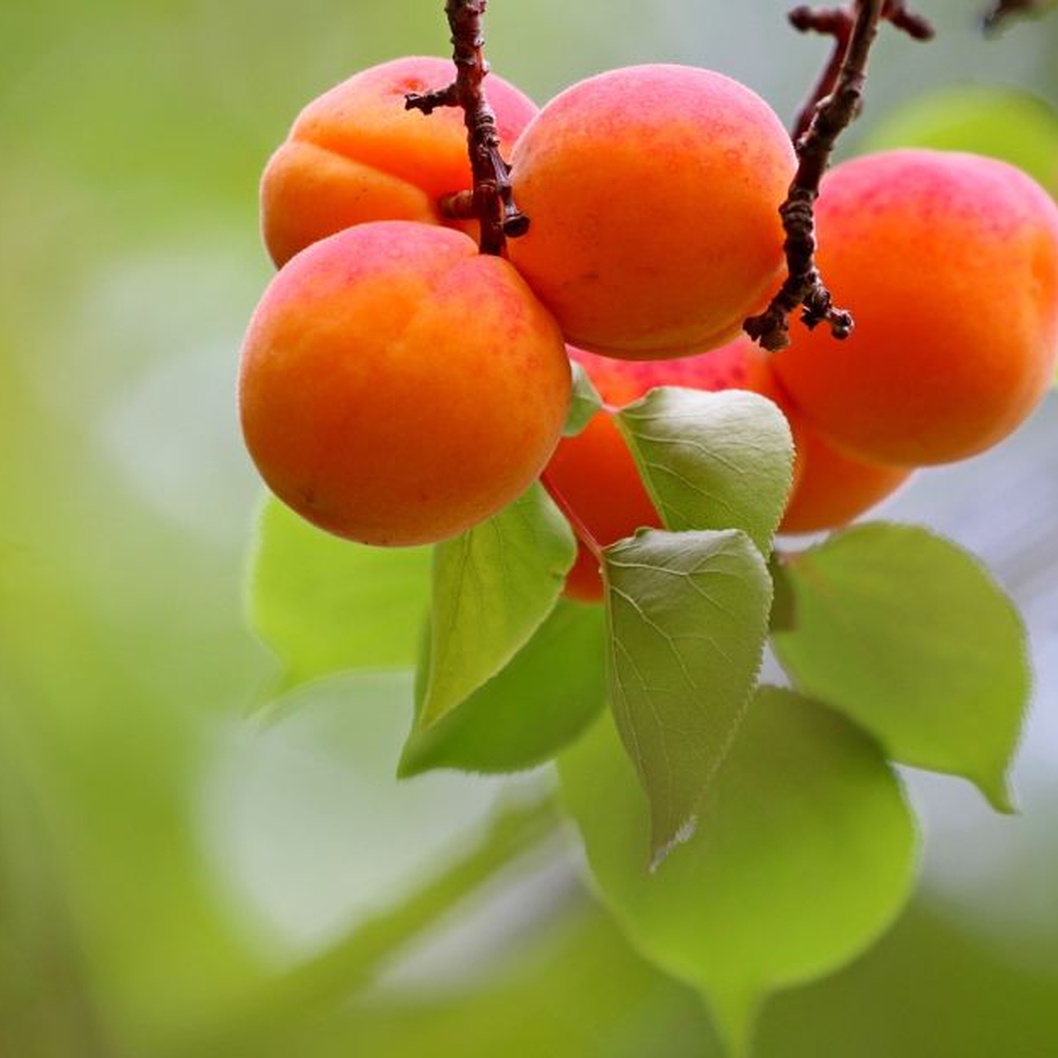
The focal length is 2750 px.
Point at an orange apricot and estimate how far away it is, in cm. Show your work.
Position in the image: (402, 385)
Edge pixels: (239, 385), (568, 385)
Span in pixels = 568 − 239 = 329 px
Physical span ≈ 4.4 cm
Distance from the camera = focal length × physical span / span in pixels = 2750 × 4.4 / 329 = 36.8 cm
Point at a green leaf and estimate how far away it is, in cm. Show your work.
Position in the image: (682, 662)
Edge pixels: (658, 862), (692, 533)
Span in pixels = √((692 − 658)² + (862 − 533)²) = 331 px
Physical span ≈ 4.7 cm
Distance from the camera = focal length × physical span / span in pixels = 2750 × 4.7 / 331 = 39.0 cm
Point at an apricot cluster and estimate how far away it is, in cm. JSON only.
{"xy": [619, 297], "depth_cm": 38.0}
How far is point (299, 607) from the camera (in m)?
0.497
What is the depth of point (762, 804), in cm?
47.8
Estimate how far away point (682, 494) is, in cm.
40.7
